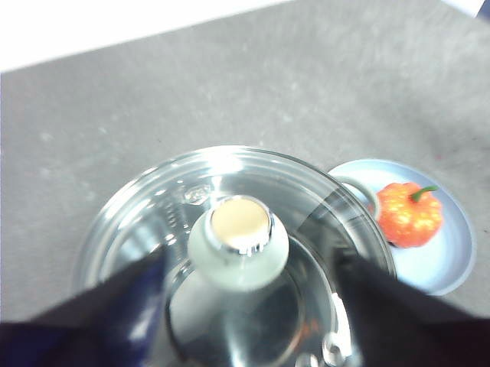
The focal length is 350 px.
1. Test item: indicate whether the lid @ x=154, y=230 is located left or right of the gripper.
left
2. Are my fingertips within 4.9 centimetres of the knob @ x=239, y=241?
no
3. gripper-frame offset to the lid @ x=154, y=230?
8.9 centimetres left, then 8.1 centimetres down, then 17.1 centimetres forward
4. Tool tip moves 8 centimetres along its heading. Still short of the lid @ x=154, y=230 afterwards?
yes
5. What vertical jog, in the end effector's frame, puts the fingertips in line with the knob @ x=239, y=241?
3.5 centimetres down
